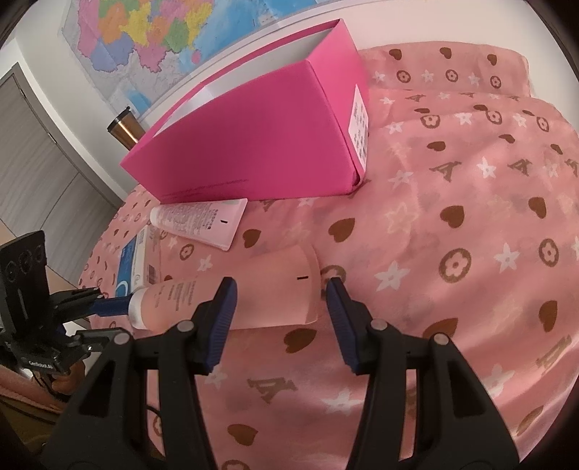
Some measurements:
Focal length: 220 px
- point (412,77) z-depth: 22.4 cm
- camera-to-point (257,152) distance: 15.7 cm
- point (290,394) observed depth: 9.1 cm
